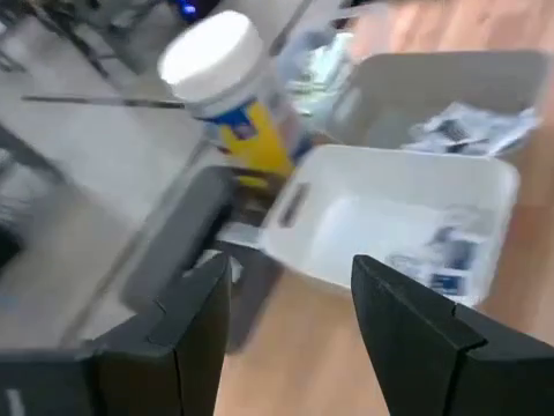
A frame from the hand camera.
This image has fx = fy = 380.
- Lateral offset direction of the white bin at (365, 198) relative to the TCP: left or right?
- Right
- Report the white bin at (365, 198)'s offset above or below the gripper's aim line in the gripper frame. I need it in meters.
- Down 0.08 meters
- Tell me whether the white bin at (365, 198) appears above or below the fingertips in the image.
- Above
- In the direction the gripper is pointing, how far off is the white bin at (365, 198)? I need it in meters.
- About 0.31 meters
